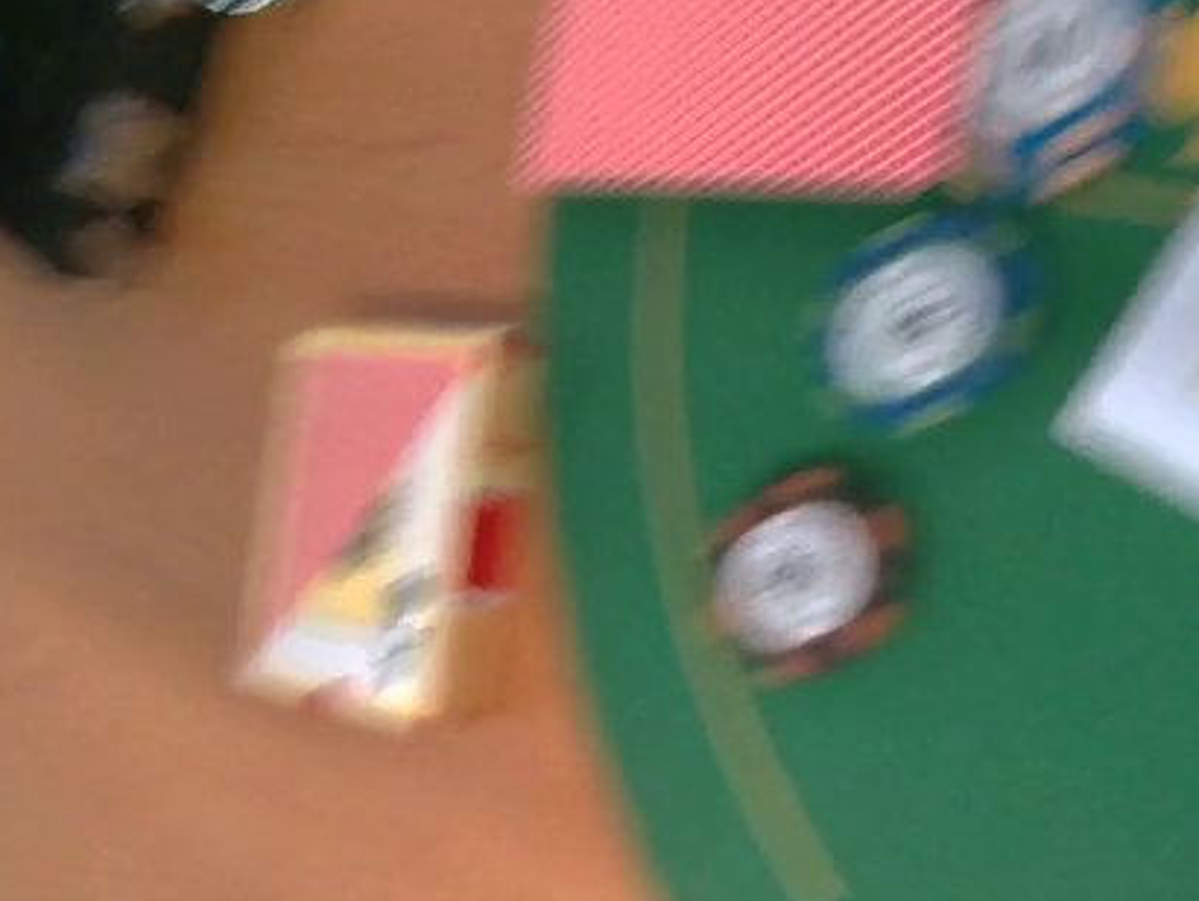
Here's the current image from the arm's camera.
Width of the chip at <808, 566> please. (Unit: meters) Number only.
0.043
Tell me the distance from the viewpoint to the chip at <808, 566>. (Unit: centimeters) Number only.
22.4
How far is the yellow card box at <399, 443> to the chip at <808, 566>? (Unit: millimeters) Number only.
110
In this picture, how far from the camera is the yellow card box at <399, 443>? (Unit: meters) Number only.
0.275
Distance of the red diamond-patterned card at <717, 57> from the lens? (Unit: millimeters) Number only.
240
